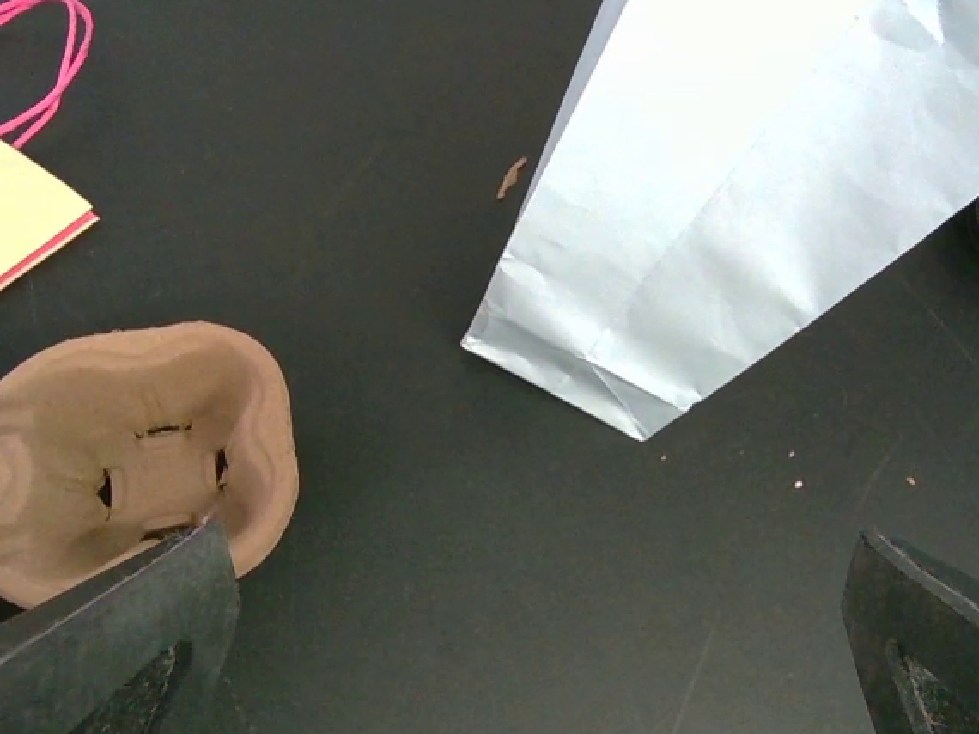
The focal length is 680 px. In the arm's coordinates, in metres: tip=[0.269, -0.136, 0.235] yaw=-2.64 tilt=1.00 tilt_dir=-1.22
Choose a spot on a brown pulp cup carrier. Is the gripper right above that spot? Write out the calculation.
Brown pulp cup carrier: at (129, 437)
Spot straight below the gripper: (418, 678)
Gap right in the image ~ -0.131 m
Gap up in the image ~ 0.085 m
Image right, in the arm's axes = (cos(yaw), sin(yaw)) = (cos(-2.64), sin(-2.64)) = (-0.877, -0.481)
Image up, in the arm's axes = (-sin(yaw), cos(yaw)) = (0.481, -0.877)
Move = gap right * image right + gap up * image up = -0.131 * (-0.877, -0.481) + 0.085 * (0.481, -0.877) = (0.156, -0.012) m
Goal = tip + move = (0.269, -0.136) + (0.156, -0.012) = (0.425, -0.148) m
Length of the move = sqrt(0.156**2 + (-0.012)**2) = 0.156 m
Lined up (within 0.02 m)? 0.156 >= 0.02, so no
